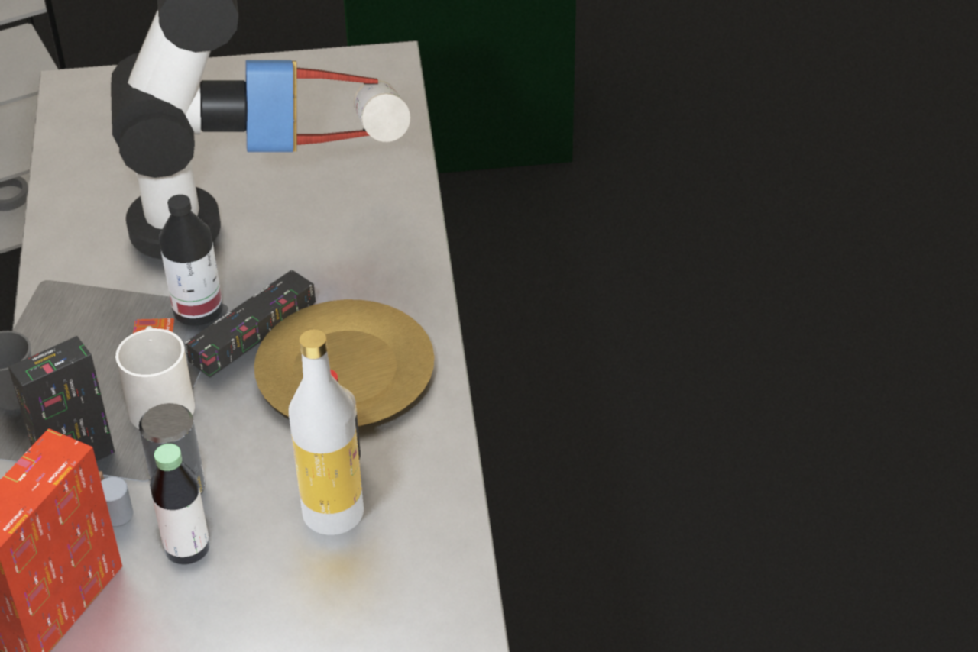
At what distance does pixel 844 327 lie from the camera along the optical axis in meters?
3.676

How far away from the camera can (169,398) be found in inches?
89.80

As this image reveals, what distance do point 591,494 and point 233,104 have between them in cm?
123.2

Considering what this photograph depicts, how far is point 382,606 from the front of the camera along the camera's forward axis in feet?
6.947

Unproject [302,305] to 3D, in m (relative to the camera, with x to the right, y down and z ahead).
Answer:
(-0.257, -0.029, 2.470)

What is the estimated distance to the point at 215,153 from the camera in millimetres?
2736

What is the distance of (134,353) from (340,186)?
493 mm

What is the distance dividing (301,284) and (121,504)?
1.426 ft

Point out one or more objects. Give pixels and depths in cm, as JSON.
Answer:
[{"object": "box", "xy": [63, 396], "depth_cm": 218.4}]

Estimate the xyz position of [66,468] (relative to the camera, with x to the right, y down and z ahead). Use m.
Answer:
(-0.470, 0.159, 1.992)

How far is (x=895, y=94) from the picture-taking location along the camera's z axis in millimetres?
4237

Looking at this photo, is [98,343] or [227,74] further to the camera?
[227,74]

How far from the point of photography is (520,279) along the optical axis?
12.445 ft

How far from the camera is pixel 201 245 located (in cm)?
237.4

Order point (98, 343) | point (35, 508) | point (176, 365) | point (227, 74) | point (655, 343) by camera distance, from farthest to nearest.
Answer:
point (655, 343), point (227, 74), point (98, 343), point (176, 365), point (35, 508)

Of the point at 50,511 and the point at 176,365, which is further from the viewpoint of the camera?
the point at 176,365

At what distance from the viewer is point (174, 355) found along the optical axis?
7.633 ft

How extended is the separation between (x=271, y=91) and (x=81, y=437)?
1.815 feet
